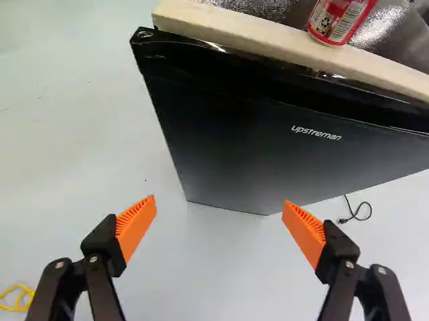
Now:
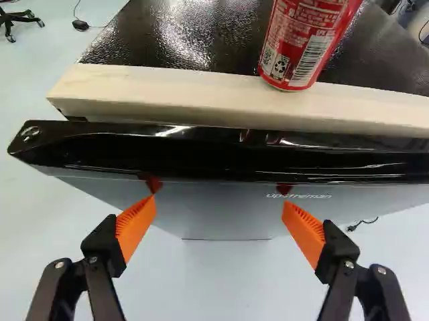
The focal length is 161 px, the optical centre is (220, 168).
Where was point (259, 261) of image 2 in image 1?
[253, 232]
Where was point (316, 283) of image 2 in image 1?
[301, 260]
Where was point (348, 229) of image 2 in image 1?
[341, 221]
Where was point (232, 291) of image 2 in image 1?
[225, 252]
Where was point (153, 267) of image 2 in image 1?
[158, 218]
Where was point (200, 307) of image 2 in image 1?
[194, 259]
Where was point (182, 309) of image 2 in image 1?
[179, 258]
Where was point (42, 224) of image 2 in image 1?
[62, 165]
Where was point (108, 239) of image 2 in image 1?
on the gripper
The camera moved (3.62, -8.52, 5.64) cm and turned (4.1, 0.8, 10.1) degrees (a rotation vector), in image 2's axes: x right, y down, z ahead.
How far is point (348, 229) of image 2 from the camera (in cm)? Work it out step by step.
In image 1: (341, 221)
Lens distortion: small
Corrected for the turn = (341, 221) rotated by (-4.1, -0.8, -10.1) degrees = (349, 211)
Disparity in y = 211 - 229 = -18 px
Pixels from centre = 211 - 168 = 43 px
Depth = (focal length * move down - pixels from centre * move ahead) / disparity = (161 * (-8.52) - 43 * 5.64) / (-18) = (-1371.72 - 242.52) / (-18) = -1614.24 / (-18) = 89.7 cm
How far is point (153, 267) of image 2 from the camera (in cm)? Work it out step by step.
In image 1: (158, 218)
Lens distortion: small
Corrected for the turn = (158, 218) rotated by (-4.1, -0.8, -10.1) degrees = (165, 242)
Disparity in y = 242 - 267 = -25 px
Pixels from centre = 242 - 168 = 74 px
Depth = (focal length * move down - pixels from centre * move ahead) / disparity = (161 * (-8.52) - 74 * 5.64) / (-25) = (-1371.72 - 417.36) / (-25) = -1789.08 / (-25) = 71.6 cm
